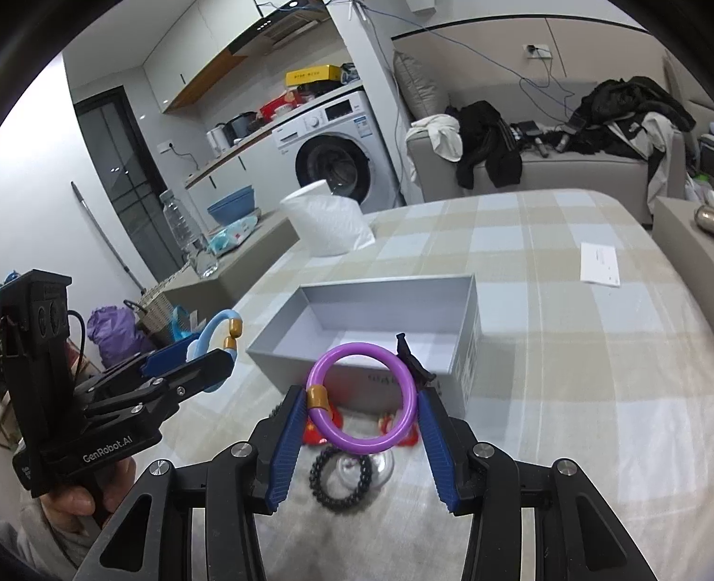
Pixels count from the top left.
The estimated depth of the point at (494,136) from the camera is 42.2 in.
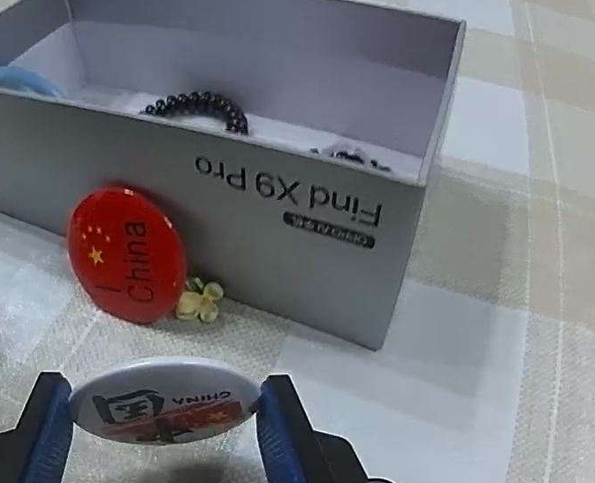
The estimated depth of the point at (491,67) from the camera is 11.2 in.
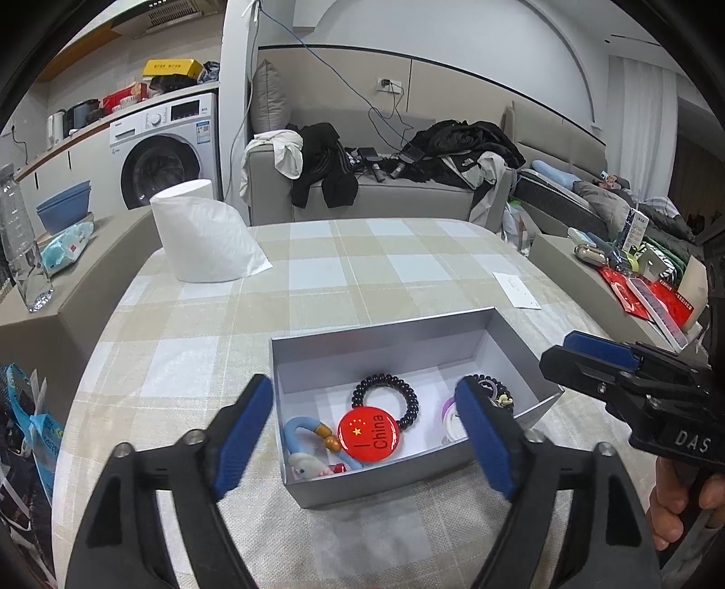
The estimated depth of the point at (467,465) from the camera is 6.7 in.
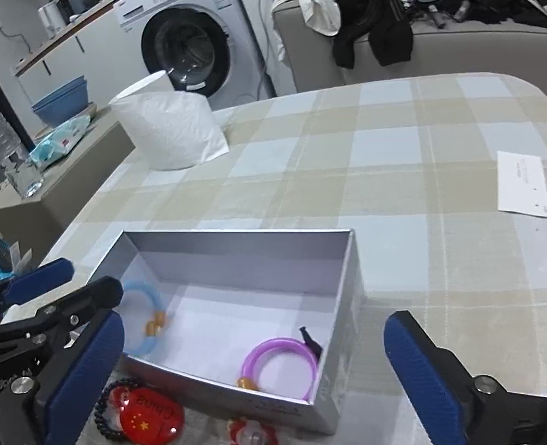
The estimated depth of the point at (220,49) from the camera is 50.0 in.
